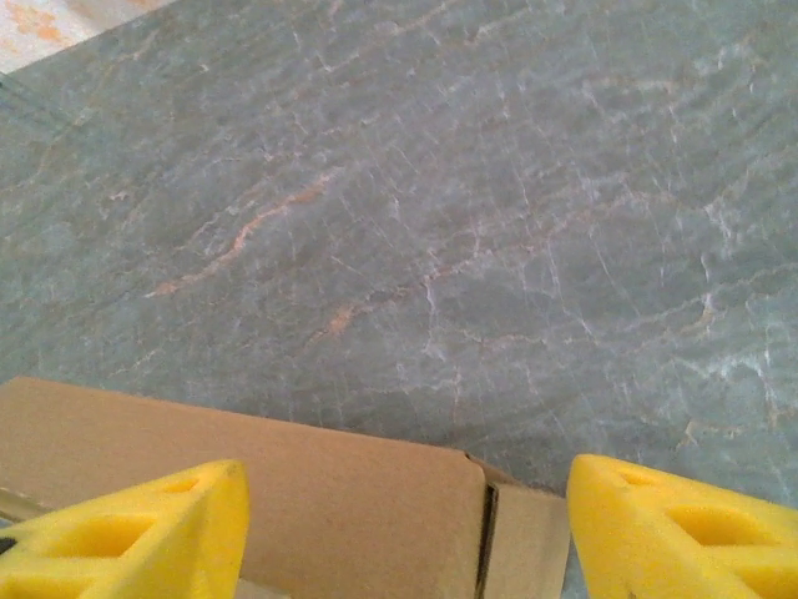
### In the camera's picture, would you move the gripper up or down to point at the cardboard at 397,508? Answer in JSON.
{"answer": "down"}

### How far across, left or right, is the cardboard at 397,508 from the jaws? In centimetres, please. Answer in JSON. Use signs: + is right.
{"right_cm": -0.2}

### Say the depth of the cardboard at 397,508. In centimetres, please. Answer in JSON.
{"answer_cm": 11.1}

